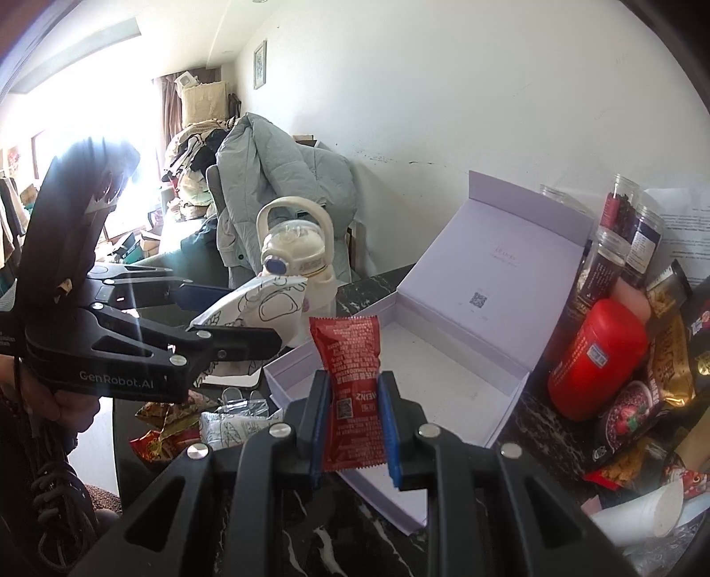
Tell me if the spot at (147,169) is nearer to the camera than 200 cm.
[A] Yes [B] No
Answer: B
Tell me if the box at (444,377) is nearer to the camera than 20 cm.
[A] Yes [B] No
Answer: B
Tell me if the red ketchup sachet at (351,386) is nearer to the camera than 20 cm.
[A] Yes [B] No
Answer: A
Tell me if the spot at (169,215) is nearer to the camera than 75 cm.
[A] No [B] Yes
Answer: A
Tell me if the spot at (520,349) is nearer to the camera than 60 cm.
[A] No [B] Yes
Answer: B
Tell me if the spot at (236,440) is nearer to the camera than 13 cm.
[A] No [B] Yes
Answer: A
